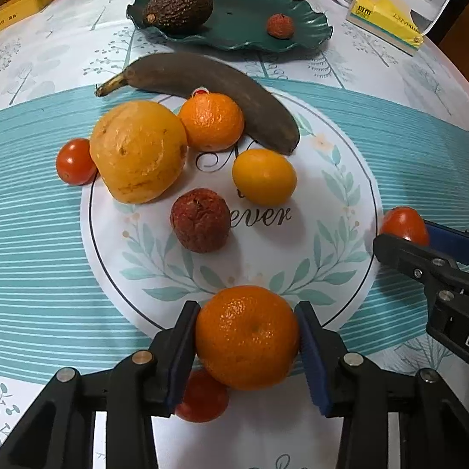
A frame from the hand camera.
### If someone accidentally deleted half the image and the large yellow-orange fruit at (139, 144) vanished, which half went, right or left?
left

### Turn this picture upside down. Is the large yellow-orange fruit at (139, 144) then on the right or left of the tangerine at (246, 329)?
right

